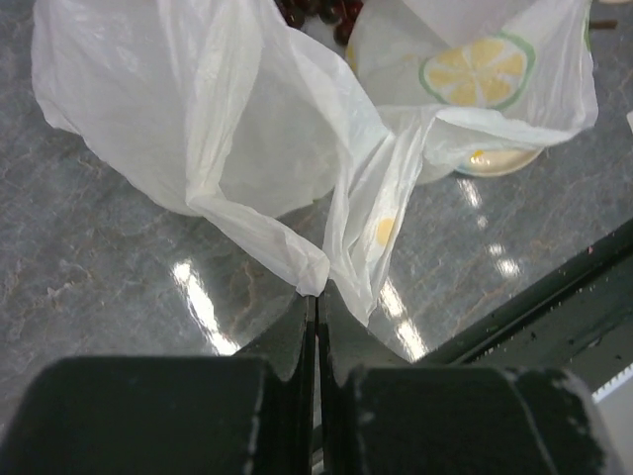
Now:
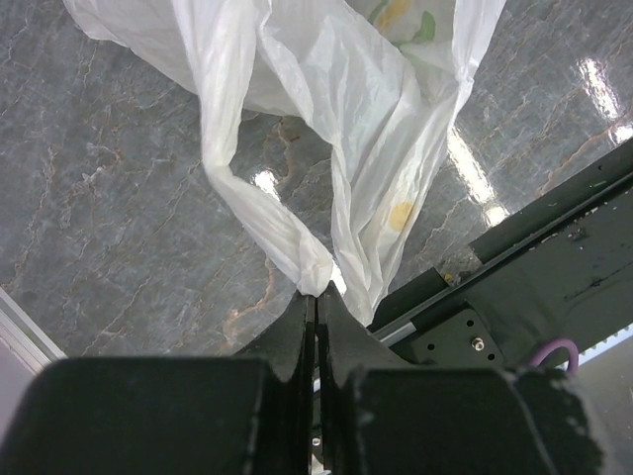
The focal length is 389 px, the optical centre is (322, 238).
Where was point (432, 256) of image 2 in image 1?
hidden
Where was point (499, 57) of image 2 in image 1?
[423, 229]
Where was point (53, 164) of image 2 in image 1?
[19, 277]
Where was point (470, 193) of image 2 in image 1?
[399, 331]
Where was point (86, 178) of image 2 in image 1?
[50, 292]
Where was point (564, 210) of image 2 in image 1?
[469, 349]
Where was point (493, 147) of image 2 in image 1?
[417, 296]
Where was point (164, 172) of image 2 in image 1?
[133, 294]
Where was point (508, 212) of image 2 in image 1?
[428, 349]
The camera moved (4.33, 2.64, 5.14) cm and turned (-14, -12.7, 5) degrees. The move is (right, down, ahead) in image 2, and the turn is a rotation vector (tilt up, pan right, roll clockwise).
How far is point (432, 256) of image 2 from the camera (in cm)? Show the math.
Same point in image 1: hidden, so can't triangulate
Depth by eye ≈ 33.4 cm
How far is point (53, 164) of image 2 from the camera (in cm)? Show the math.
Same point in image 1: (19, 277)
Lens distortion: small
Corrected for the turn = (19, 277) rotated by (14, 12.7, -5) degrees = (139, 202)
Parallax in x = 139 − 53 = 86 px
Pixels from centre = 139 − 322 = -183 px
Depth = (focal length × move right − pixels from centre × move ahead) / parallax = (389 × 4.33 − (-183) × 5.14) / 86 = (1684.37 − (-940.62)) / 86 = 2624.99 / 86 = 30.5 cm
